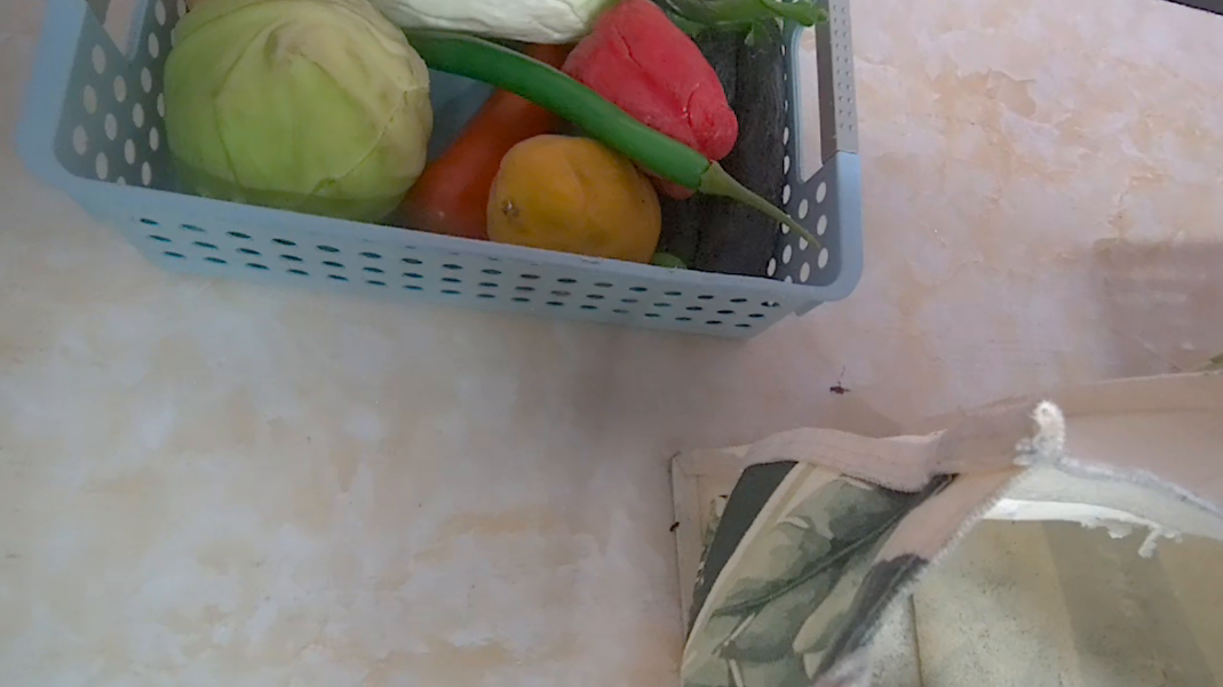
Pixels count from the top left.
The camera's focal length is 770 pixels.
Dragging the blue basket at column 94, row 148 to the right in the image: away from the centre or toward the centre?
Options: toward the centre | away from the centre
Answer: toward the centre
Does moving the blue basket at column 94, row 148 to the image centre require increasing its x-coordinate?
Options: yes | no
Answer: yes
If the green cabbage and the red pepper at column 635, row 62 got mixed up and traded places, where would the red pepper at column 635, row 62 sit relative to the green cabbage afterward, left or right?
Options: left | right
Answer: left
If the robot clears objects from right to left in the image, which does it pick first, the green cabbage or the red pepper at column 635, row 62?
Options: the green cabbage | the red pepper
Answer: the red pepper
